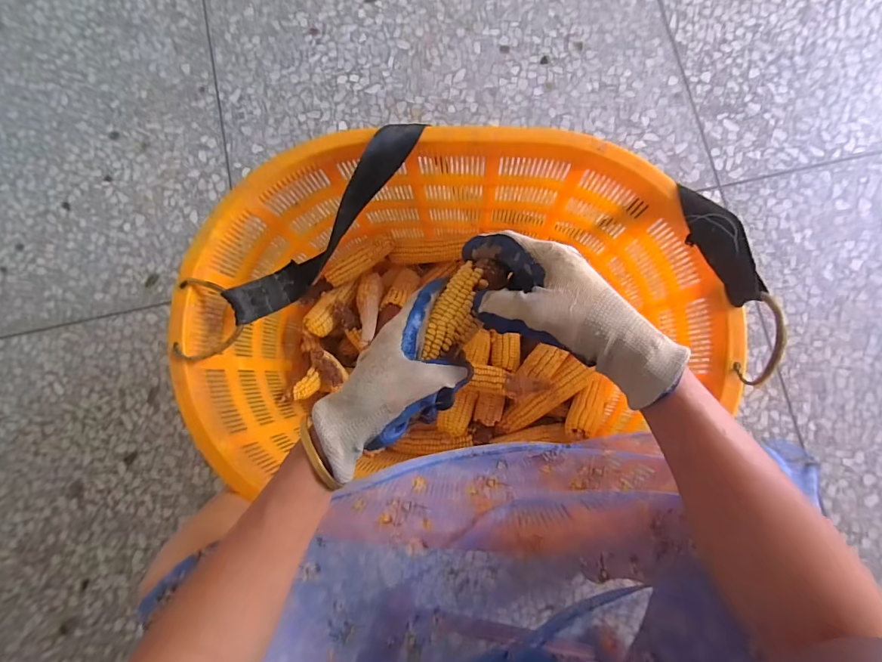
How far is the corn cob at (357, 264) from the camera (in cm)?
71.1
